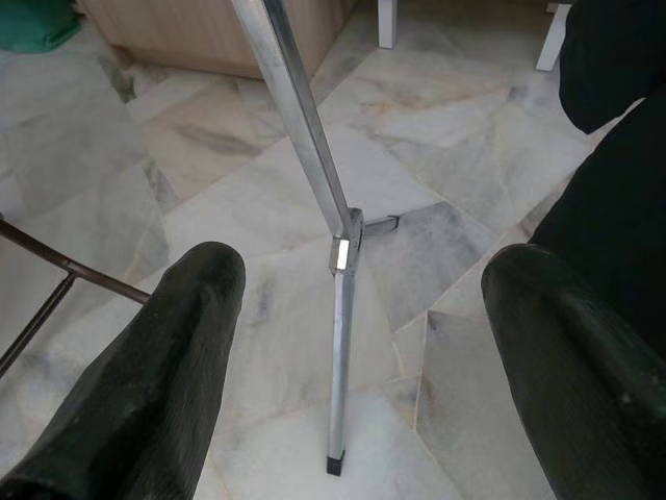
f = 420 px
Depth estimate for the surface at x=528, y=302, please. Use cm.
8.2
Depth estimate for the surface at x=190, y=22, please. Use cm.
91.3
Depth estimate for the surface at x=405, y=95, please. Use cm.
99.4
Depth estimate for the surface at x=542, y=172, please. Use cm.
84.2
Depth estimate for the surface at x=443, y=159, please. Use cm.
89.3
Depth estimate for the surface at x=225, y=432, please. Use cm.
67.2
